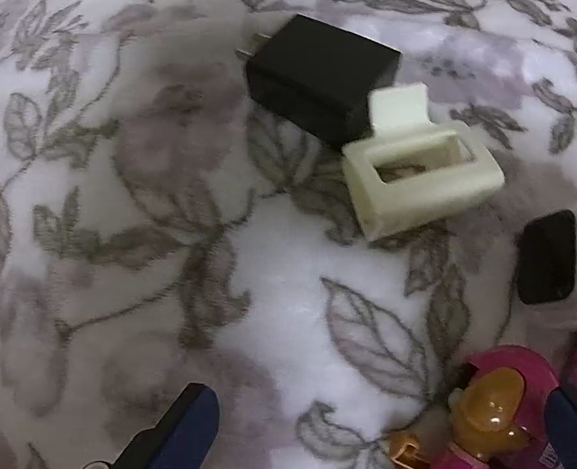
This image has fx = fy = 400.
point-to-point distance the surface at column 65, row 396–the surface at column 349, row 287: 12.9 cm.
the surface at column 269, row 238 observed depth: 15.5 cm.
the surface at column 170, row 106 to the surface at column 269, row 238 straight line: 8.0 cm.
